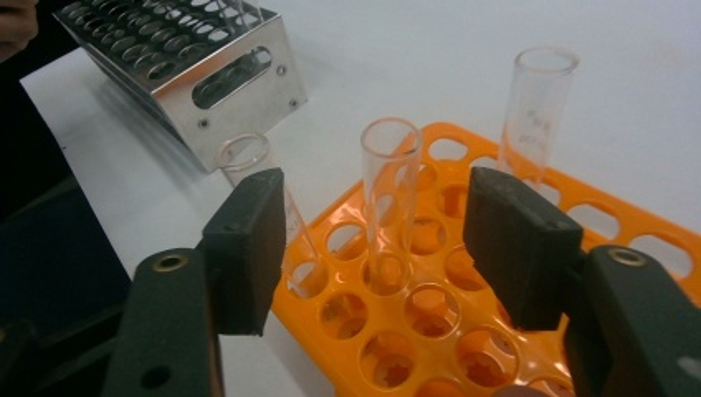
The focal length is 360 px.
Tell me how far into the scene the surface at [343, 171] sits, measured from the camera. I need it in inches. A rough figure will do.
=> Approx. 10 in
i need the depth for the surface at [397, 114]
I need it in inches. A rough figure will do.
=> Approx. 11 in
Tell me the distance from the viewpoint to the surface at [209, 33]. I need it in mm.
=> Approx. 245 mm
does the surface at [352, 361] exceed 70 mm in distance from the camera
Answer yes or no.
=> Yes
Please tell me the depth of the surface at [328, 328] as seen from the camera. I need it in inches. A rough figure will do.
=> Approx. 5 in
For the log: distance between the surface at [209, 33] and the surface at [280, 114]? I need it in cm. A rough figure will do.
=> Approx. 7 cm
